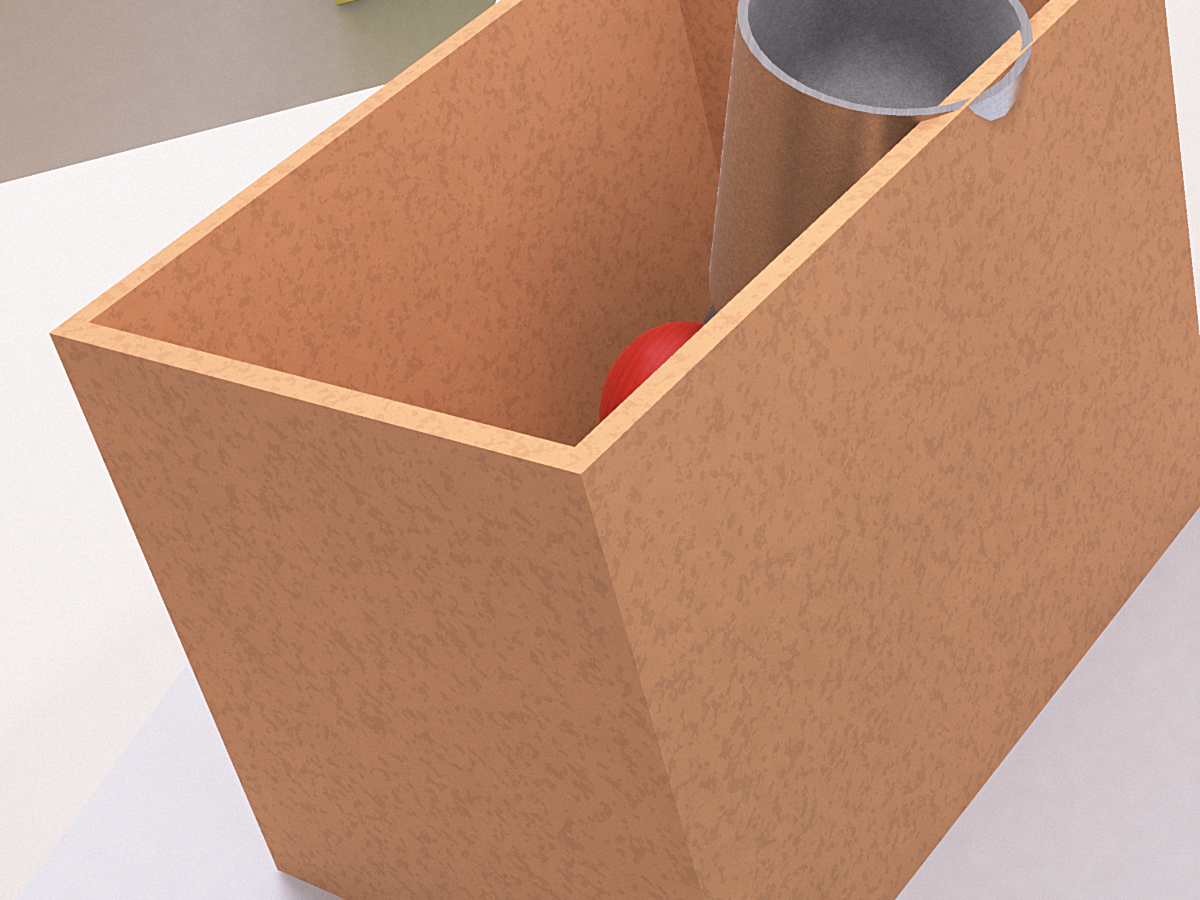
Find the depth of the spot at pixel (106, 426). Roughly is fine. Approximately 70 centimetres.
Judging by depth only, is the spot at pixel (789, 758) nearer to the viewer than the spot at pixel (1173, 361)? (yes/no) Yes.
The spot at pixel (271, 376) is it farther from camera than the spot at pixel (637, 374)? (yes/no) No.
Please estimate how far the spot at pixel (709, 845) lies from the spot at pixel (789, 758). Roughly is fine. Approximately 4 centimetres.
